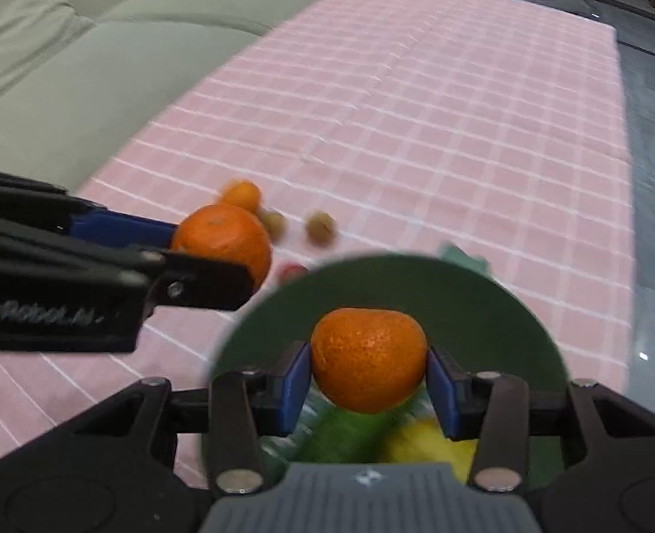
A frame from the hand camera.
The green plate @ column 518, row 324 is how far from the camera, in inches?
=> Around 9.1in.
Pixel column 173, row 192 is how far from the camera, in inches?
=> Around 17.0in.
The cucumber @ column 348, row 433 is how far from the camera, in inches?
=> Around 8.6in.
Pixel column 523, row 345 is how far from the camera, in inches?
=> Around 9.0in.
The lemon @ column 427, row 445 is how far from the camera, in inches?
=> Around 8.1in.
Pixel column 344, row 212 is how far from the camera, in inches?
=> Around 15.5in.
